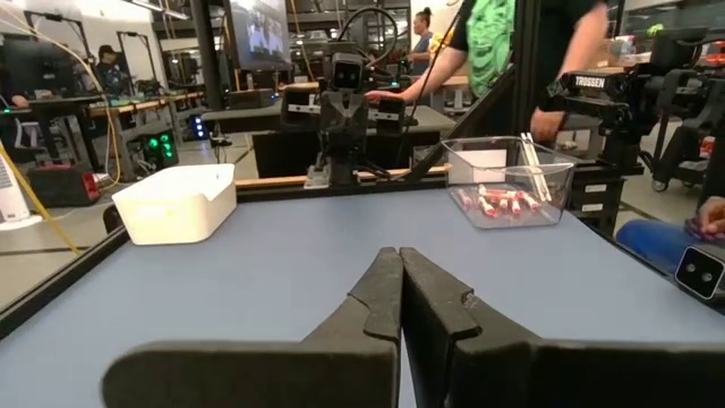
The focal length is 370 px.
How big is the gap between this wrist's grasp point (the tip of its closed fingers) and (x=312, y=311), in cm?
30.7

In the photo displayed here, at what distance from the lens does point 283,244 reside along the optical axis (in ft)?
1.826

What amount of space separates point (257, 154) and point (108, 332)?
136.5cm

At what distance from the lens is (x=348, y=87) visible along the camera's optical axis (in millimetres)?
584

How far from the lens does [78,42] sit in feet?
13.693

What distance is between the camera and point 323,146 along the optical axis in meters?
0.733

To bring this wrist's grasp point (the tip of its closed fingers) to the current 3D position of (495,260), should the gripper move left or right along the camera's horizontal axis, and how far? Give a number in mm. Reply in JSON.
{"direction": "right", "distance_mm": 158}

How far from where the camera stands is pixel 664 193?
2.898m

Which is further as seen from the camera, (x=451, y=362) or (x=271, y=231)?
(x=271, y=231)

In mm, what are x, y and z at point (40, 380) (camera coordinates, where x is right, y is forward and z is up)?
(-288, 323, -153)

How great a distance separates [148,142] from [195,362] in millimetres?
5333

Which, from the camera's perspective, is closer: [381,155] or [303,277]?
[303,277]

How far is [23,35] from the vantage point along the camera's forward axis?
11.533ft

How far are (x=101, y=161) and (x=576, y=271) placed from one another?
5.006 metres

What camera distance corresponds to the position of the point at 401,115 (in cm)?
59.6

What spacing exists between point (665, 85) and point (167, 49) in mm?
5910

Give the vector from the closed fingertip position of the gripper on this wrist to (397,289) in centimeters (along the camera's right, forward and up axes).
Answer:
(-0.3, -3.2, 0.2)

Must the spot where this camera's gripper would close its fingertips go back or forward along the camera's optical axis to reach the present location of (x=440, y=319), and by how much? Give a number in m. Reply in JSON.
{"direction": "back", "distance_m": 0.043}

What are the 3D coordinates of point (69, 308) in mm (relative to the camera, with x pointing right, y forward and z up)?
(-346, 425, -118)

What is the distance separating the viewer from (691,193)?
2845 millimetres

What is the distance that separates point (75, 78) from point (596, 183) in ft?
15.705

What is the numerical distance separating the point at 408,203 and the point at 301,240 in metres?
0.227

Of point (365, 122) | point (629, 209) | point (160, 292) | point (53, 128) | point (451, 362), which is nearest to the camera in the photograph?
point (451, 362)

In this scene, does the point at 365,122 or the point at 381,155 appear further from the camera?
the point at 381,155

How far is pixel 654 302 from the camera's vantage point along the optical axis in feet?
1.226

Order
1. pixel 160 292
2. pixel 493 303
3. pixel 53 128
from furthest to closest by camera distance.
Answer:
pixel 53 128 → pixel 160 292 → pixel 493 303

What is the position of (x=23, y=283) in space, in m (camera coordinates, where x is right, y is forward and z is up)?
(-2.087, 2.217, -0.464)
